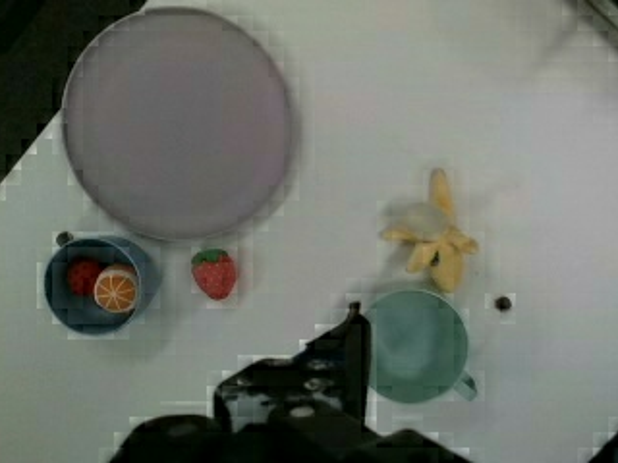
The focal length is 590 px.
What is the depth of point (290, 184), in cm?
62.2
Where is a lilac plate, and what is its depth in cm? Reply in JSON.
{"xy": [178, 134], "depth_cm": 61.5}
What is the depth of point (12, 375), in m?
0.617
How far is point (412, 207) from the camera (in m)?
0.623
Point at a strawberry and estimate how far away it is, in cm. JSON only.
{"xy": [223, 276], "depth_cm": 59.9}
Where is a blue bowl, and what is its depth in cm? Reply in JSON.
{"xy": [78, 313], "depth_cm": 59.1}
